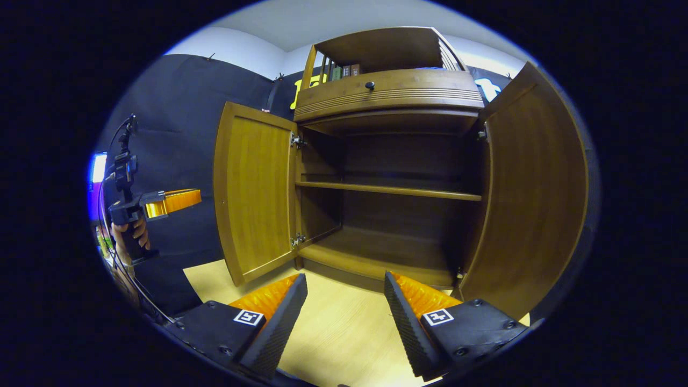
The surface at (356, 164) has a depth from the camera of 72.5 centimeters.
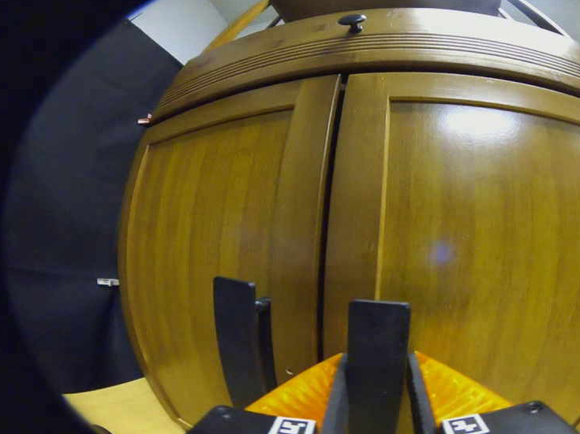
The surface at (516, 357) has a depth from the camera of 8.1 centimeters.
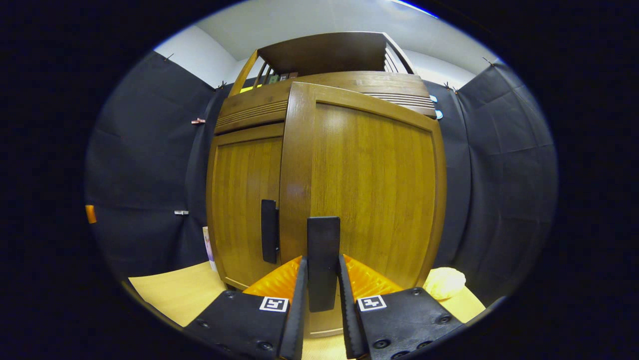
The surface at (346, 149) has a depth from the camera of 17.4 centimeters.
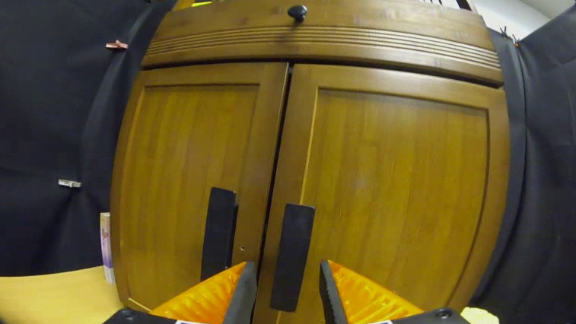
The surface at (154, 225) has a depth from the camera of 30.6 centimeters.
